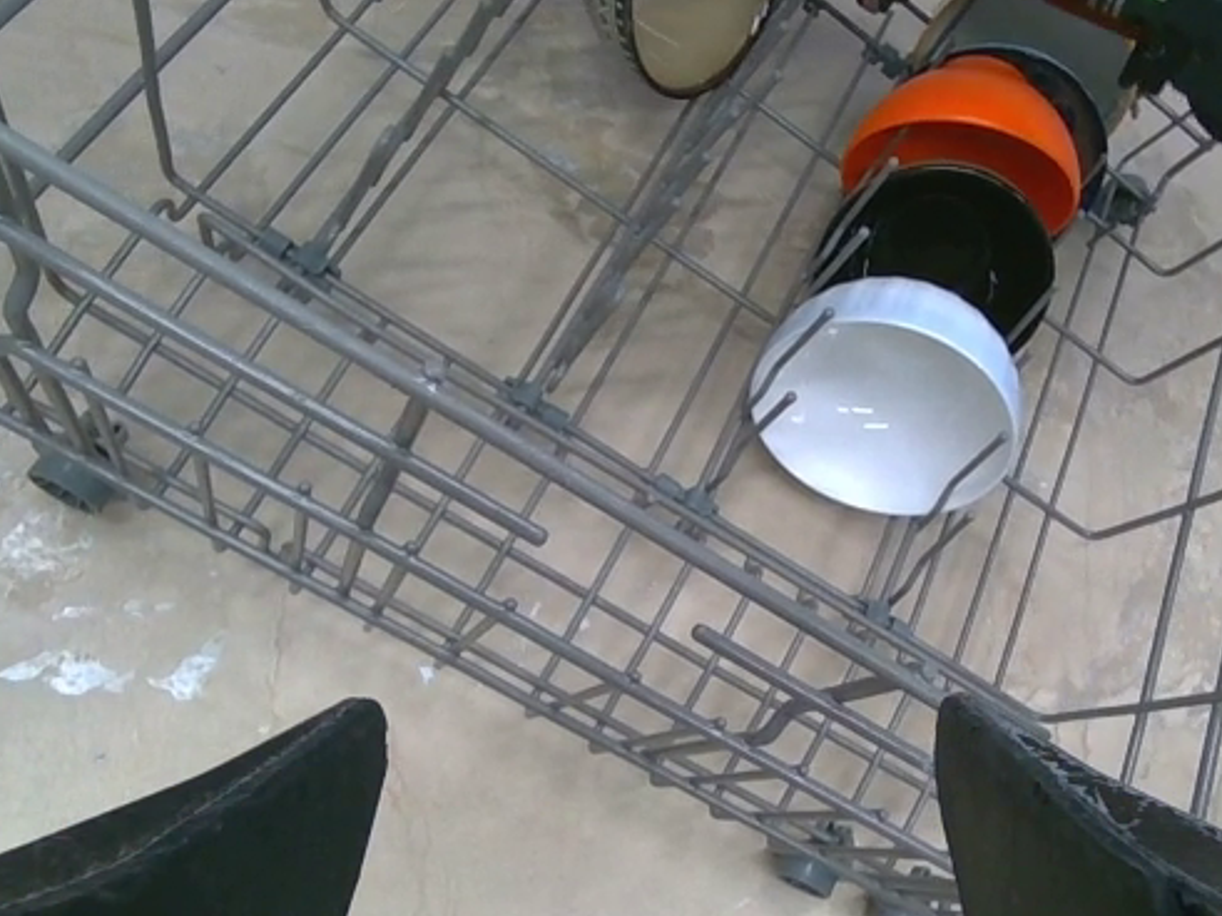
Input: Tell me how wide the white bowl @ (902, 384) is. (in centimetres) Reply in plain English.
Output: Width-wise, the white bowl @ (902, 384) comes in at 11.5 centimetres.
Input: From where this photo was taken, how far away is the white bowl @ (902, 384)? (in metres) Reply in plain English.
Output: The depth of the white bowl @ (902, 384) is 0.424 metres.
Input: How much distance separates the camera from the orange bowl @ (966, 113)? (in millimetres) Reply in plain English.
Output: The orange bowl @ (966, 113) appears at a camera distance of 425 millimetres.
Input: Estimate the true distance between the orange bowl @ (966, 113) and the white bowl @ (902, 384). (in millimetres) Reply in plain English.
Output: The white bowl @ (902, 384) lies at a distance from the orange bowl @ (966, 113) of about 124 millimetres.
